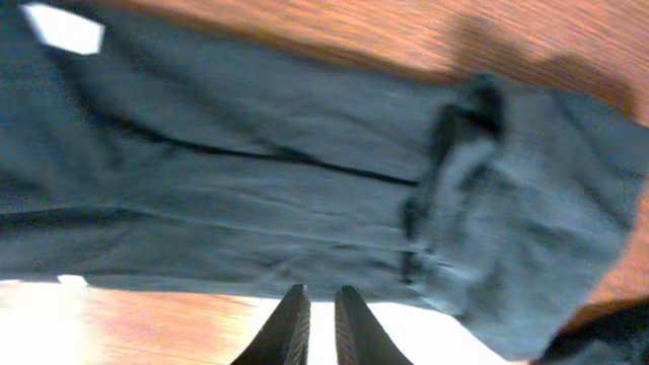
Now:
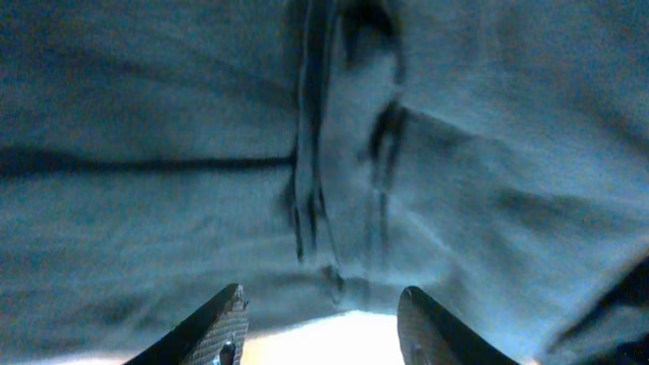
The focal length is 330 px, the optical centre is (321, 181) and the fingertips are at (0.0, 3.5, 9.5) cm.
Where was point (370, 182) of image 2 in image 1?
[461, 204]
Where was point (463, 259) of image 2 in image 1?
[504, 257]
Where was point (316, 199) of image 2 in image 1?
[426, 208]
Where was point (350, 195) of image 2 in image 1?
[448, 209]
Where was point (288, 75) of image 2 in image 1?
[428, 139]
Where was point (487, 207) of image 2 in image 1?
[521, 228]
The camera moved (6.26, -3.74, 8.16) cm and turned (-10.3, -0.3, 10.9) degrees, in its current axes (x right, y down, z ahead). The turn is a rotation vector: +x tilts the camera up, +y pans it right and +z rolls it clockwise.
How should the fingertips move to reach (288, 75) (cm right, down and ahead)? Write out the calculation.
Same point in image 1: (428, 139)
Lens distortion: small
Without the rotation = (428, 139) rotated by (10.3, 0.3, -10.9) degrees = (419, 56)
Shift in x = 419 - 288 = 131 px
Pixels from centre = 419 - 321 = 98 px
Depth = (focal length * move right - pixels from centre * move ahead) / shift = (330 * 6.26 - 98 * 8.16) / 131 = (2065.8 - 799.68) / 131 = 1266.12 / 131 = 9.7 cm
Right of the camera = (x - centre x) * depth / focal length = (288 - 321) * 9.7 / 330 = -1.0 cm
Down from the camera = (y - centre y) * depth / focal length = (75 - 181) * 9.7 / 330 = -3.1 cm
Offset = (right, down, depth) - fingertips = (-1.0, -3.1, 9.7) - (0.0, 3.5, 9.5) = (-1.0, -6.6, 0.2) cm
If I closed now, would that point be between the fingertips? no
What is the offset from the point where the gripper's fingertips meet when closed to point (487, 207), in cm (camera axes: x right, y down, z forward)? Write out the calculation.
Same point in image 1: (521, 228)
Lens distortion: small
Without the rotation = (521, 228) rotated by (10.3, 0.3, -10.9) degrees = (523, 130)
Shift in y = 130 - 207 = -77 px
Pixels from centre = 130 - 181 = -51 px
Depth = (focal length * move down - pixels from centre * move ahead) / shift = (330 * (-3.74) - (-51) * 8.16) / (-77) = (-1234.2 - (-416.16)) / (-77) = -818.04 / (-77) = 10.6 cm
Right of the camera = (x - centre x) * depth / focal length = (487 - 321) * 10.6 / 330 = 5.3 cm
Down from the camera = (y - centre y) * depth / focal length = (207 - 181) * 10.6 / 330 = 0.8 cm
Offset = (right, down, depth) - fingertips = (5.3, 0.8, 10.6) - (0.0, 3.5, 9.5) = (5.3, -2.7, 1.1) cm
If I closed now, would that point be between the fingertips? no
